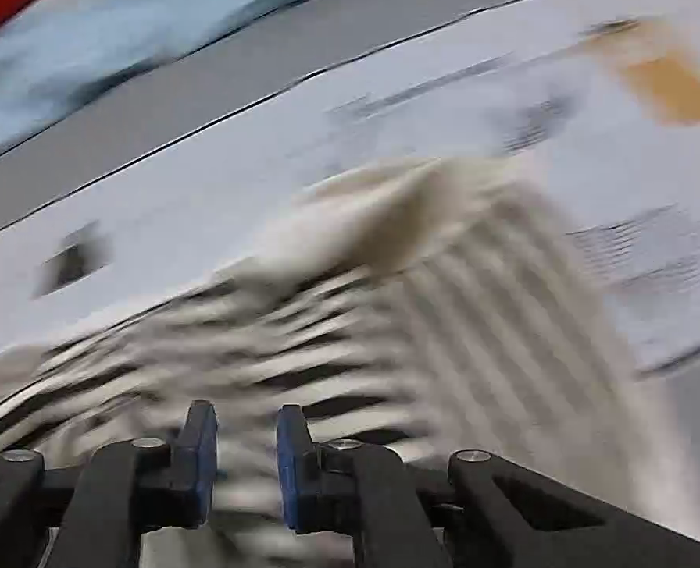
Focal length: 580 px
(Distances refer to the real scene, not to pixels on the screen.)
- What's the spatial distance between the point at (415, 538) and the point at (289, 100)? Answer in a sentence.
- In the real scene, the point at (415, 538) and the point at (289, 100) are separated by 42.7 cm, point to point.
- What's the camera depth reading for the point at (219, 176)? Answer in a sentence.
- The camera sees the point at (219, 176) at a depth of 42.3 cm.
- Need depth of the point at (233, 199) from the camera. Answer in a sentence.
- From the lens, the point at (233, 199) is about 40.2 cm away.
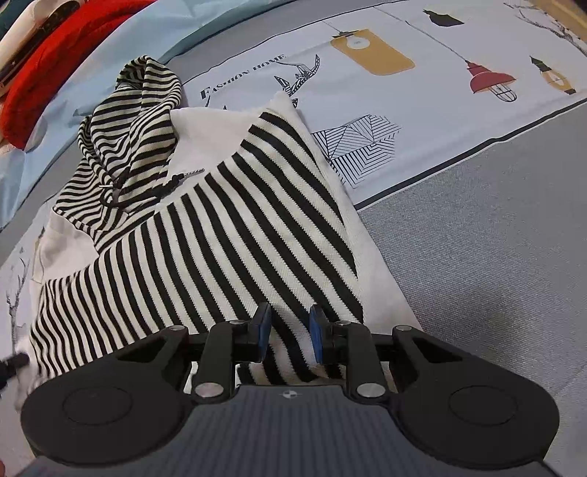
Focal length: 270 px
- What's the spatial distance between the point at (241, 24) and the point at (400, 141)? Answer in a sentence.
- In the real scene, the point at (241, 24) and the point at (400, 141) are separated by 42.0 cm, point to point.
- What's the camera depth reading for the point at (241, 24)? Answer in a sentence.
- The camera sees the point at (241, 24) at a depth of 38.8 cm.
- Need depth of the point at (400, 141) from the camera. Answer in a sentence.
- From the lens, the point at (400, 141) is about 20.6 cm away.
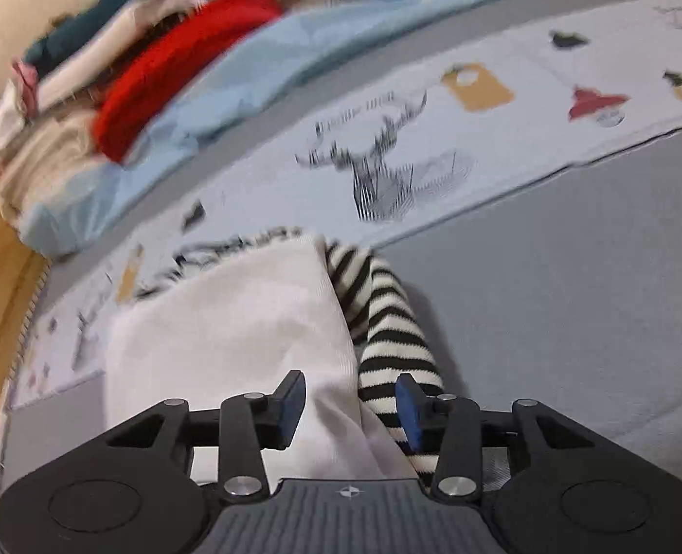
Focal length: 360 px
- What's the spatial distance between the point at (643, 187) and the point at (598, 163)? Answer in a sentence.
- In the real scene, the point at (643, 187) and the point at (598, 163) are separated by 4.5 cm, point to point.
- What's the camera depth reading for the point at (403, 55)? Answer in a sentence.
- The camera sees the point at (403, 55) at a depth of 49.5 cm.
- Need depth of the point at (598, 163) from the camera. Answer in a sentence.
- From the lens, the point at (598, 163) is about 23.4 cm away.
